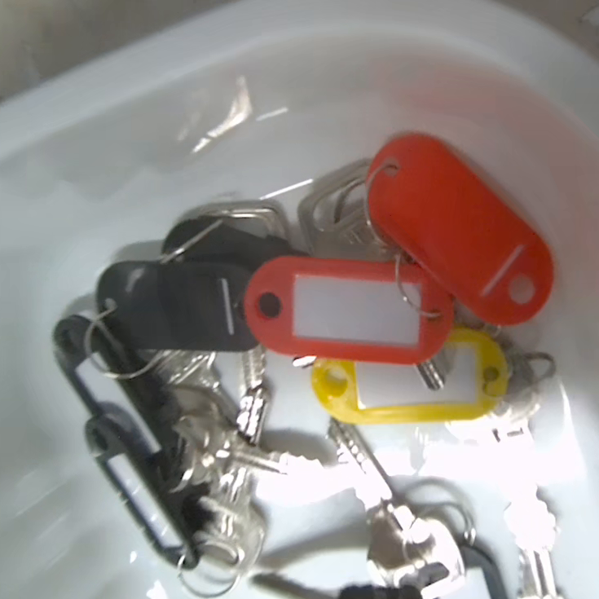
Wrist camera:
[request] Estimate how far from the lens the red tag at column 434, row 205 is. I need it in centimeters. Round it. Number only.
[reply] 12
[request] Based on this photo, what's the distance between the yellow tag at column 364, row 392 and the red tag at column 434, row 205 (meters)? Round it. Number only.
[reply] 0.05
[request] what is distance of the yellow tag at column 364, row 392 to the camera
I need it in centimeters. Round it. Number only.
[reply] 13
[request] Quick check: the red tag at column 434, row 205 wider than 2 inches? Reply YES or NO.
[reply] NO.
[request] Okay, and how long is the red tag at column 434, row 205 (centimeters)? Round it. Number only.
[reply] 5
